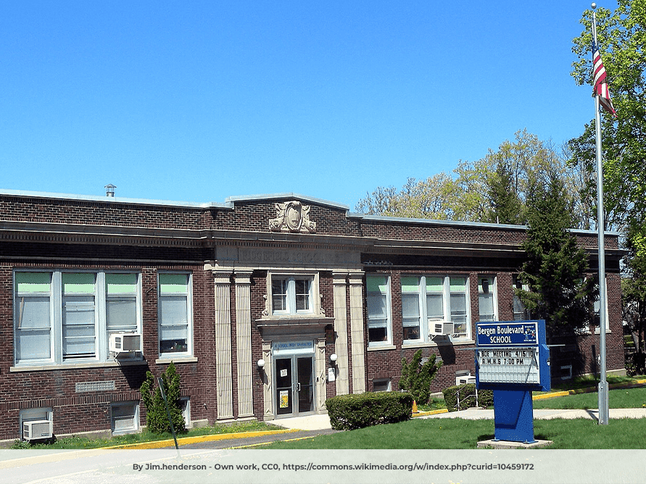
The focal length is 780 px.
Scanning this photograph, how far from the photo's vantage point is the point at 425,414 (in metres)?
26.3

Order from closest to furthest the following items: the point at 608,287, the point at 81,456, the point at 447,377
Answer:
the point at 81,456 → the point at 447,377 → the point at 608,287

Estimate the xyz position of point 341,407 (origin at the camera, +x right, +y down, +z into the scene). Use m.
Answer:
(0.51, 4.66, 22.01)

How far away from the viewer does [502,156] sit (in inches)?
2534

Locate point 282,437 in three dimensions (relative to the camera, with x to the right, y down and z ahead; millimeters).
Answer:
(-1167, 5620, 22518)

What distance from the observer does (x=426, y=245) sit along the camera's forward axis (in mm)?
30869

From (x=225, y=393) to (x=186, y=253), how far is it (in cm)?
472

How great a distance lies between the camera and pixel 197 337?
25463 mm

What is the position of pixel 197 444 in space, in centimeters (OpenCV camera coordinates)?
(-353, 570, 2207)

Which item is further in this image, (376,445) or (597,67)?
(597,67)

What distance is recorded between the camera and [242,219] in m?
26.2

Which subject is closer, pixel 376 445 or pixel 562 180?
pixel 376 445

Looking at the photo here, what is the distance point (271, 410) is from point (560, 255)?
14.5 metres

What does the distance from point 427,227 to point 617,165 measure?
7495 mm

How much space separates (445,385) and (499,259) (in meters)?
6.25

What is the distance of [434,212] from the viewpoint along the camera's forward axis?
69310mm

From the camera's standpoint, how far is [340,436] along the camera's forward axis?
18.8 metres

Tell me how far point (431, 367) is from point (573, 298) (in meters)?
8.19

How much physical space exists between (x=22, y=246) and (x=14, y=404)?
4441mm

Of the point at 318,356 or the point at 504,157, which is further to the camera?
the point at 504,157

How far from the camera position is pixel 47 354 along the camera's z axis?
22.9 m

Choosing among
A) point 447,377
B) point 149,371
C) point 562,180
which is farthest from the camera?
point 562,180

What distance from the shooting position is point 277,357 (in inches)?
1056
